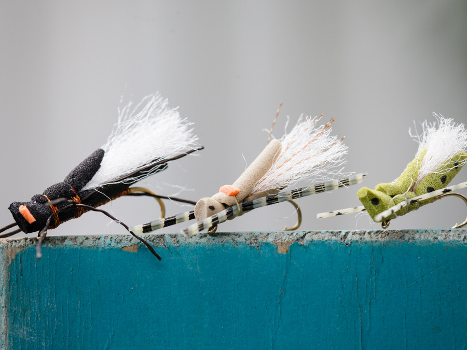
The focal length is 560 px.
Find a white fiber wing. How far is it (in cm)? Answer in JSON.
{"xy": [143, 140], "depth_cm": 10.7}
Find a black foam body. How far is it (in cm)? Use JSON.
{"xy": [69, 192], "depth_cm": 9.9}
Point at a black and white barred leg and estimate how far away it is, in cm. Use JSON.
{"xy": [270, 201], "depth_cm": 9.8}
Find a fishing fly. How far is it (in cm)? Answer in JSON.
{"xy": [272, 178], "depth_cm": 10.1}
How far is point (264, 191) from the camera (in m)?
0.10
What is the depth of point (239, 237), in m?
0.10
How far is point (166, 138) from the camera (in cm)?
10.8
